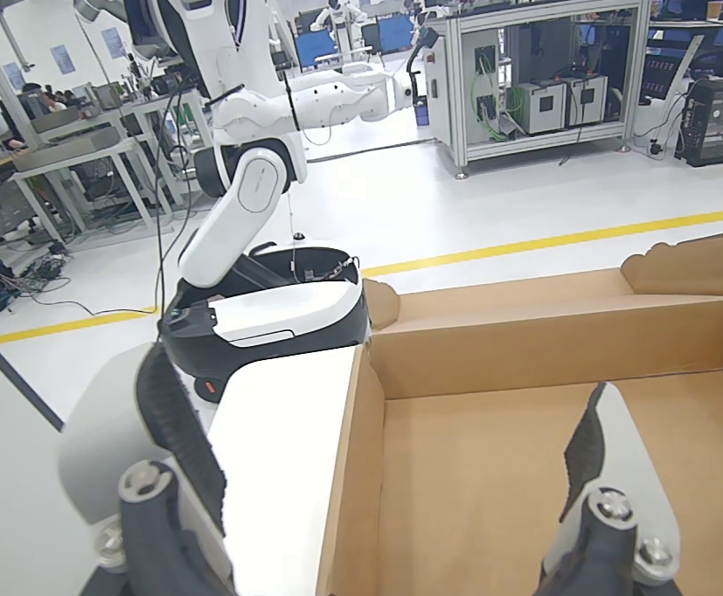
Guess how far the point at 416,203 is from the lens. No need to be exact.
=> 279 centimeters
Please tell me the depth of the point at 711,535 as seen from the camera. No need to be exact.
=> 22 centimeters
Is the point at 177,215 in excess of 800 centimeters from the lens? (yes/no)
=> No
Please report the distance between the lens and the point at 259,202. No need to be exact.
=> 132 centimeters
